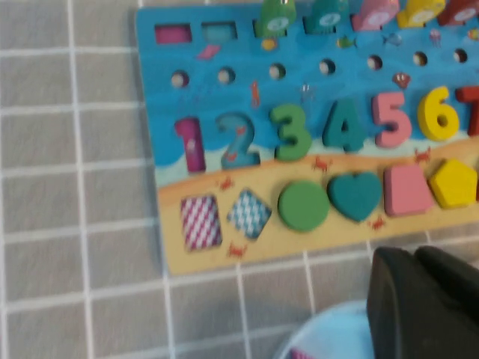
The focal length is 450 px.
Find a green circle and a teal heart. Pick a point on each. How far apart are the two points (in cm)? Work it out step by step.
Green circle: at (302, 206), depth ≈ 30.5 cm
Teal heart: at (356, 197), depth ≈ 31.3 cm
Difference in the image plane ≈ 3.8 cm
Depth difference = 31.3 - 30.5 = 0.8 cm
Straight-line distance = √(difference in the image plane² + depth difference²) = √(3.8² + 0.8²) = 3.9 cm
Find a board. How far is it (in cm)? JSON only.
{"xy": [217, 97], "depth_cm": 31.6}
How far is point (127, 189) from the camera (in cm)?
29.7
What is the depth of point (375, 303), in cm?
11.6
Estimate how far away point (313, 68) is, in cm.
33.5
